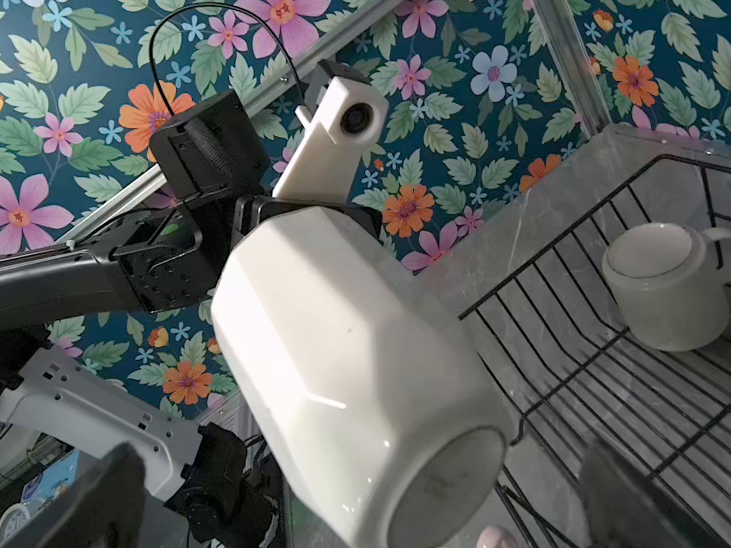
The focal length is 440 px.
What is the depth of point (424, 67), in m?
0.750
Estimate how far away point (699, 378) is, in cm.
39.9
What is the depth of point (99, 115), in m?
0.695
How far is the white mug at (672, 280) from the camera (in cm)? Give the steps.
Physical size ~ 10.9 cm
Endpoints: (665, 351), (679, 226)
Size in pixels = sqrt((679 - 665)**2 + (351 - 226)**2) = 126 px
Depth = focal length * physical size / size in pixels = 440 * 10.9 / 126 = 38.1 cm
